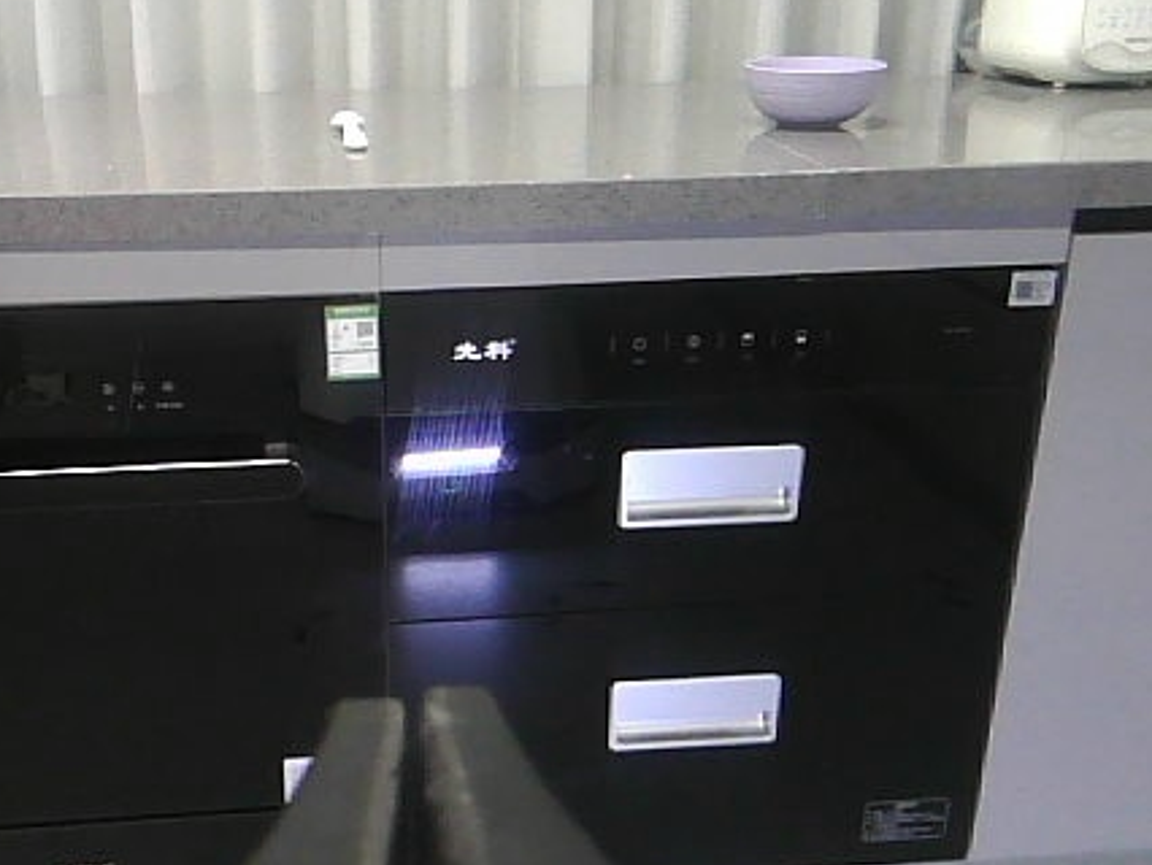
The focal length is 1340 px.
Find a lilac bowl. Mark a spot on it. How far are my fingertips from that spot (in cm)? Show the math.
Where the fingertips would meet: pixel (405, 781), depth: about 12.0 cm
Lilac bowl: pixel (815, 87), depth: about 125.3 cm
Forward = object depth - fingertip depth = 125.3 - 12.0 = 113.3 cm
Right of the fingertips: about 38.4 cm
Down from the fingertips: about -36.6 cm
Total distance = sqrt(forward^2 + right^2 + down^2) = sqrt(113.3^2 + 38.4^2 + (-36.6)^2) = 125.1 cm
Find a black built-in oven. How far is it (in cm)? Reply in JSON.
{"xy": [28, 585], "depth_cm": 116.2}
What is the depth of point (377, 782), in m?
0.100
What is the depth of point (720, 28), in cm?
169.8
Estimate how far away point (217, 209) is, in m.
1.066
